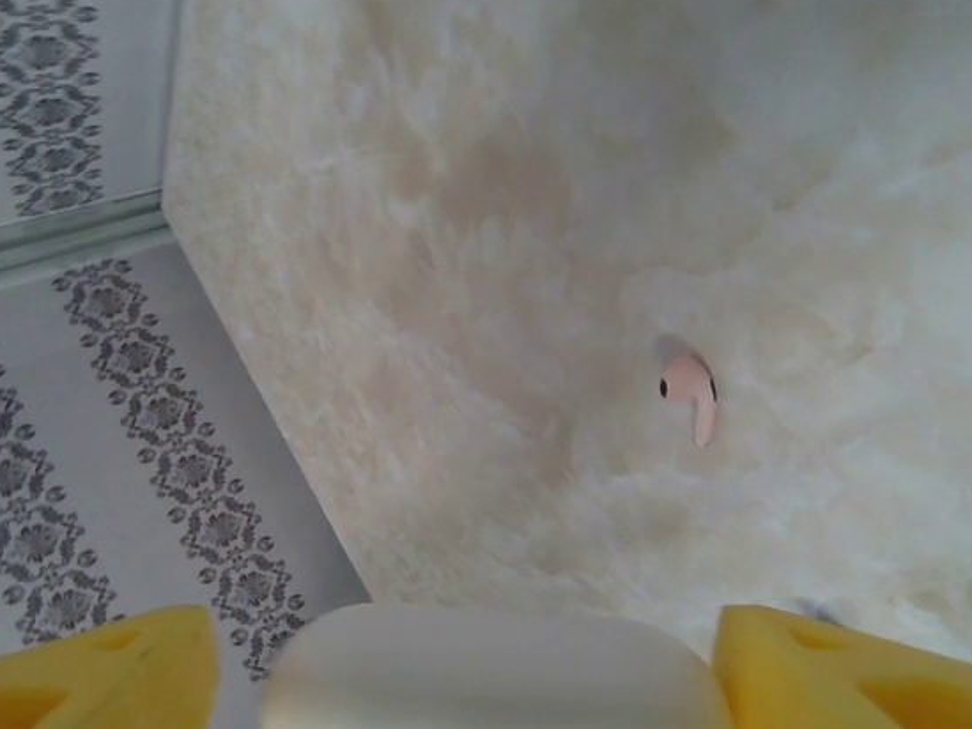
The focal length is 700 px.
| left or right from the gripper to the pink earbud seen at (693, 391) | right |
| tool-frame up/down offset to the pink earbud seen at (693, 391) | down by 0.030 m |
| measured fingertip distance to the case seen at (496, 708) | 0.019 m |
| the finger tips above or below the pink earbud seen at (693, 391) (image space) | below |
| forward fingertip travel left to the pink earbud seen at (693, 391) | 0.131 m |
